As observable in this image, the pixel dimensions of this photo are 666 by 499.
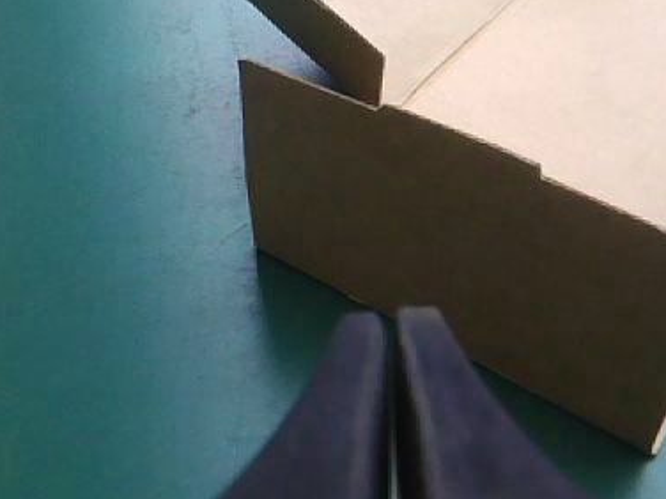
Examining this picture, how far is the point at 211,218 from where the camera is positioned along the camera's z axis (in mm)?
398

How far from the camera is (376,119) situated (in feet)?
0.947

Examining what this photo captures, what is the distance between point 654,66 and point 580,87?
1.97 inches

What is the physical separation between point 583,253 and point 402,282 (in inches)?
3.34

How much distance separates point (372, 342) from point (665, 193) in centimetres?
33.3

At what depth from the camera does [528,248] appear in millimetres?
285

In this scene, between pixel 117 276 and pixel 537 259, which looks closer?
pixel 537 259

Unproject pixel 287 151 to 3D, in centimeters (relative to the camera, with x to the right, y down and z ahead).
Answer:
(-1.7, -3.7, 32.9)

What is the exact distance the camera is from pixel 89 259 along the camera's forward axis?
382 mm

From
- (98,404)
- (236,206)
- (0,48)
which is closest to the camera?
(98,404)

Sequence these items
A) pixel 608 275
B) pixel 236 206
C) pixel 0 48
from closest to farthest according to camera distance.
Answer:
pixel 608 275 → pixel 236 206 → pixel 0 48

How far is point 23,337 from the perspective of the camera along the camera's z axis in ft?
1.162

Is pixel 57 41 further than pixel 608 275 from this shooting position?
Yes

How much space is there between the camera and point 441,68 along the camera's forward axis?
1.524 feet

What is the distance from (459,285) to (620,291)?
6.4cm

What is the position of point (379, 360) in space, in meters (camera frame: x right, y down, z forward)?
(0.005, 0.013, 0.103)

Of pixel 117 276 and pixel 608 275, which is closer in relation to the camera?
pixel 608 275

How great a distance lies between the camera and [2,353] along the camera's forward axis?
350mm

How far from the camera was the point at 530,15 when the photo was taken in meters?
0.496

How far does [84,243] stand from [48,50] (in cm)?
16.0

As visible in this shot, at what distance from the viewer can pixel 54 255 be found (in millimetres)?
384

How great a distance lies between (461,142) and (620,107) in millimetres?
213

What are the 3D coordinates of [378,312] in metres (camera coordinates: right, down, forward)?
(0.018, 0.025, 0.360)
